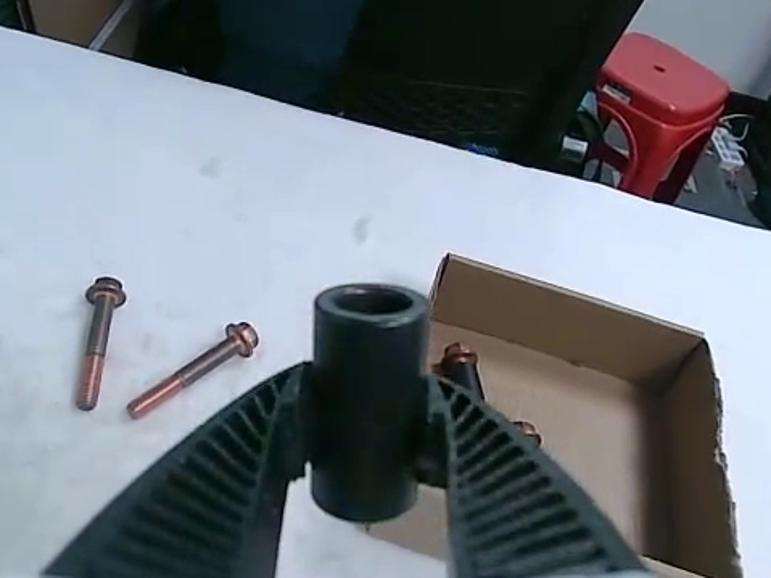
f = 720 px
The scene depth at the upright black sleeve @ (x=369, y=351) is five inches.
